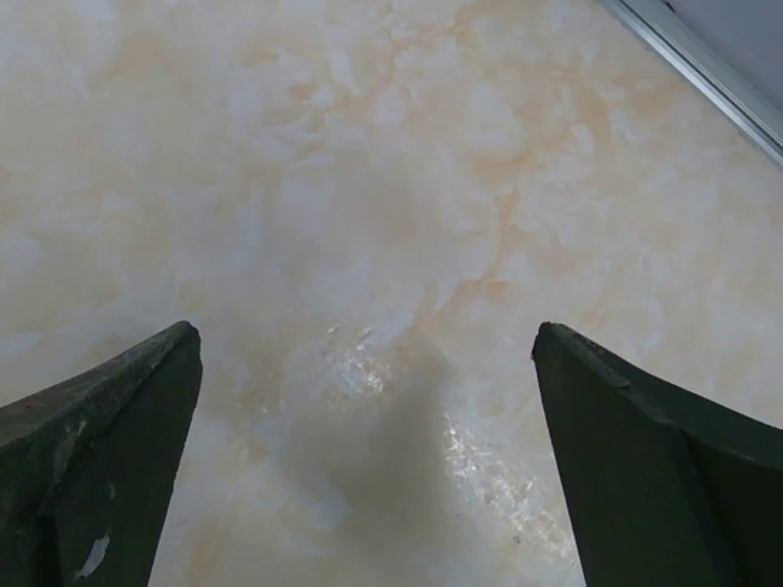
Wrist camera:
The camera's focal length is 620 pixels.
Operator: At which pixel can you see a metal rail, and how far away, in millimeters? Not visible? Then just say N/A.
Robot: (752,118), 246 mm
